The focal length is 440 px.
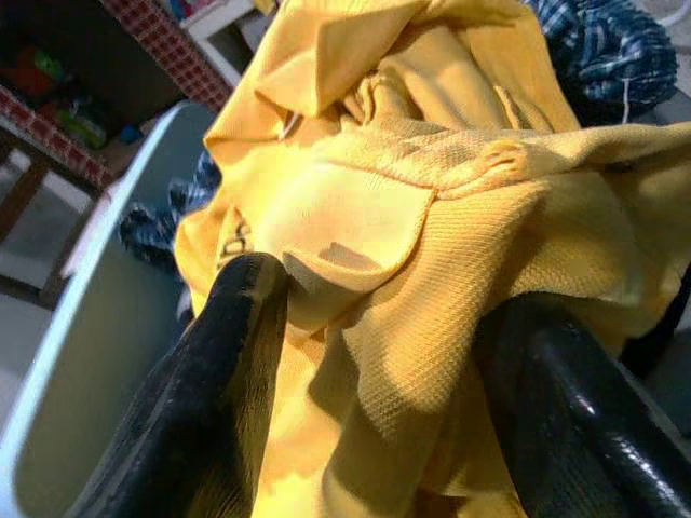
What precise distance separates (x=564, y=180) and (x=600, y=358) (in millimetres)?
34

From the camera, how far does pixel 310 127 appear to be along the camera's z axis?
0.685ft

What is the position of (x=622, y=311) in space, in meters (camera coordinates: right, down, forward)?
(0.058, 0.010, 0.091)

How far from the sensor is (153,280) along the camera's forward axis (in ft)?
1.12

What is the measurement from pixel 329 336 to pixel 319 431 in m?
0.03

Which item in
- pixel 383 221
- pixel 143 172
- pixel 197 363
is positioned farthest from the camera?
pixel 143 172

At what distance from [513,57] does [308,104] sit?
0.09 m

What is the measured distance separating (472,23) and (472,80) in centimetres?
3.2

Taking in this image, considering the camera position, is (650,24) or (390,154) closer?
(390,154)

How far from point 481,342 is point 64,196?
118.4 centimetres

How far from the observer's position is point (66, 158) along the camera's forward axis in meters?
1.07

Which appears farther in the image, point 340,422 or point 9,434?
point 9,434

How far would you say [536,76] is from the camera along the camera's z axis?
16.4 centimetres

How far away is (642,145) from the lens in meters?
0.09

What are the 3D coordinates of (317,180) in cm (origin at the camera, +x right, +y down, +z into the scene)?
(-0.8, -2.3, 12.6)

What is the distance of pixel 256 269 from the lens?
9.4 cm

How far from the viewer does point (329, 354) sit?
107 mm

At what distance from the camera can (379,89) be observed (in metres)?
0.17

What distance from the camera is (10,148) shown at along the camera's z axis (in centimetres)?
93.5

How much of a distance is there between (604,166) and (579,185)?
18 mm

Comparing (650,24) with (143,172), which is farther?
(143,172)

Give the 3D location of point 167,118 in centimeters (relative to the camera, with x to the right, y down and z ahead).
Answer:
(-17.6, -14.2, 42.6)

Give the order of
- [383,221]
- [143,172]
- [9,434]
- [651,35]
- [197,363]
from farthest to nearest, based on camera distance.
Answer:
[143,172] > [9,434] > [651,35] > [383,221] > [197,363]
